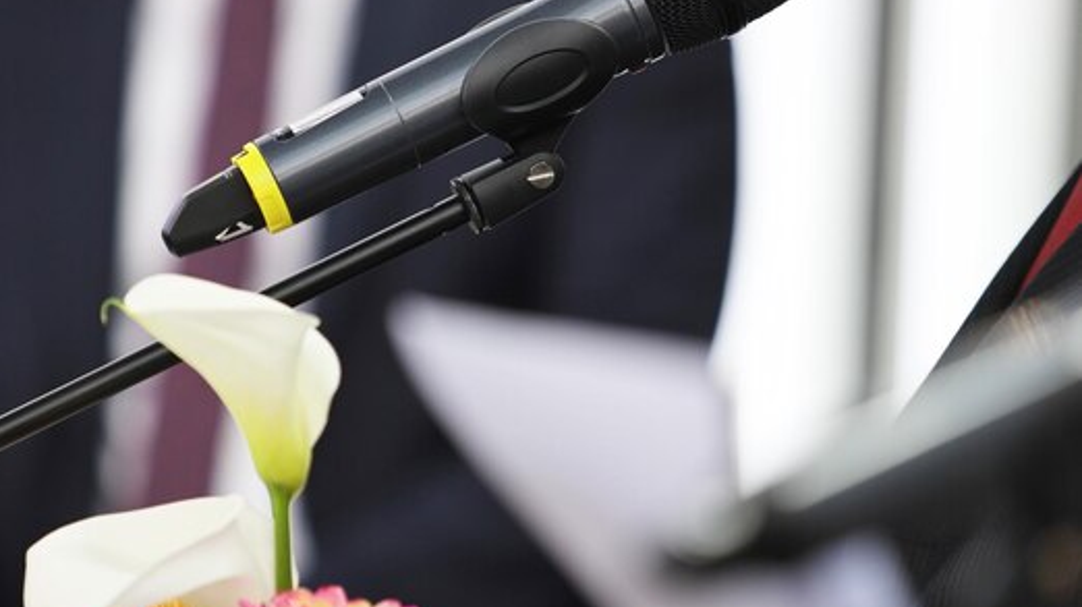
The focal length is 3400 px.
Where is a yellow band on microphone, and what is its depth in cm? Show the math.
Position in the image: (264, 187)
Opposite edges: (245, 143), (282, 228)
Size in the image = sqrt((282 - 245)**2 + (228 - 143)**2) = 93 px
True size ~ 3.3 cm
Distance from the camera = focal length * true size / size in the image = 3400 * 3.3 / 93 = 120.6 cm
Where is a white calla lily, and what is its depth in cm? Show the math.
Position in the image: (150, 570)
Opposite edges: (23, 587), (270, 552)
Size in the image = sqrt((270 - 23)**2 + (587 - 552)**2) = 249 px
True size ~ 8.3 cm
Distance from the camera = focal length * true size / size in the image = 3400 * 8.3 / 249 = 113.3 cm
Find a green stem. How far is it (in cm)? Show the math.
Position in the image: (282, 537)
Opposite edges: (278, 487), (285, 589)
Size in the image = sqrt((285 - 278)**2 + (589 - 487)**2) = 102 px
True size ~ 3.4 cm
Distance from the camera = focal length * true size / size in the image = 3400 * 3.4 / 102 = 113.3 cm
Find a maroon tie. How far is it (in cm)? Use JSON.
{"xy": [220, 141], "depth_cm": 215.4}
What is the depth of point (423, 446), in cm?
210.7
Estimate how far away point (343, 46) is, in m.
2.146
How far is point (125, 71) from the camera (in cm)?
220.3
